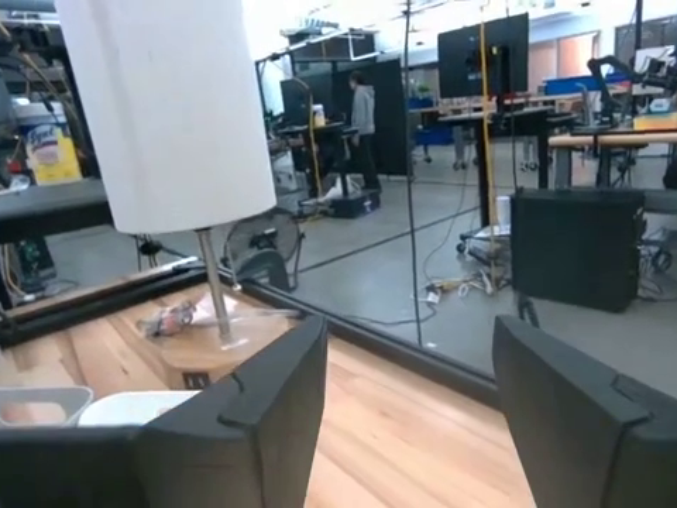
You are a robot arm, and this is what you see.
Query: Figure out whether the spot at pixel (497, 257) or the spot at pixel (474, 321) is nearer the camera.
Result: the spot at pixel (474, 321)
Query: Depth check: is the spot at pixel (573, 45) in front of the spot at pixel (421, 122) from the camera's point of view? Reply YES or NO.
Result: YES
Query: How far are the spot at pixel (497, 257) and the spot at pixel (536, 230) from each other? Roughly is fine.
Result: around 2 feet
